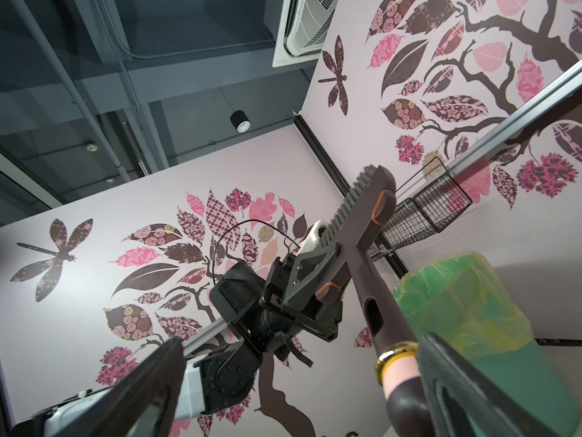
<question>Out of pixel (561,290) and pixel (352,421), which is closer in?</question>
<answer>pixel (561,290)</answer>
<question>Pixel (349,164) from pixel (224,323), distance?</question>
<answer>25.0 inches</answer>
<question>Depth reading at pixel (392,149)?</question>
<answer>28.2 inches</answer>
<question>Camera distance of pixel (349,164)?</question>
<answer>34.9 inches</answer>
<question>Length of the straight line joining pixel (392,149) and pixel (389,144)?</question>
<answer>0.7 inches</answer>
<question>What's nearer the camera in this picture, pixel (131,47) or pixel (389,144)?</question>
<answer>pixel (389,144)</answer>
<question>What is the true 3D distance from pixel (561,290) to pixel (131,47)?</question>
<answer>110.3 inches</answer>
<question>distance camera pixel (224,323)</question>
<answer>27.6 inches</answer>
